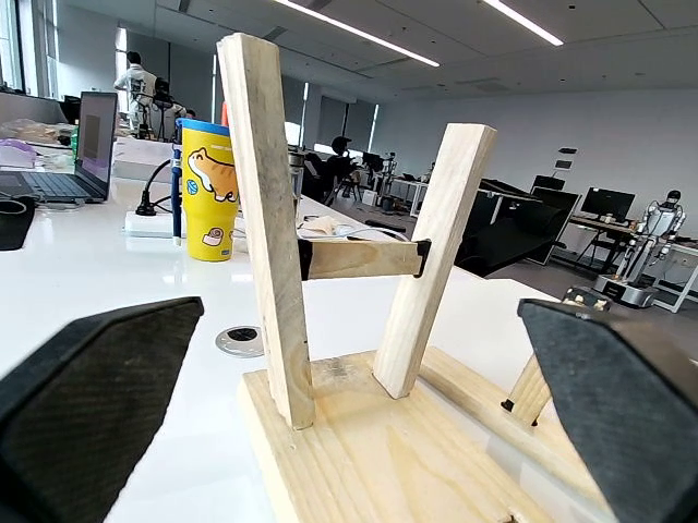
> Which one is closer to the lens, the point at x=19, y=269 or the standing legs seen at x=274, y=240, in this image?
standing legs seen at x=274, y=240
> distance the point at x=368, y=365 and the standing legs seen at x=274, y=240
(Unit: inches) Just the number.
6.6
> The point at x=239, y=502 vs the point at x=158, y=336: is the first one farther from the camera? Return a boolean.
True
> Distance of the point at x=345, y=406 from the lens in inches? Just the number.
9.5
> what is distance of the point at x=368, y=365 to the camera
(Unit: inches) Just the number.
11.7
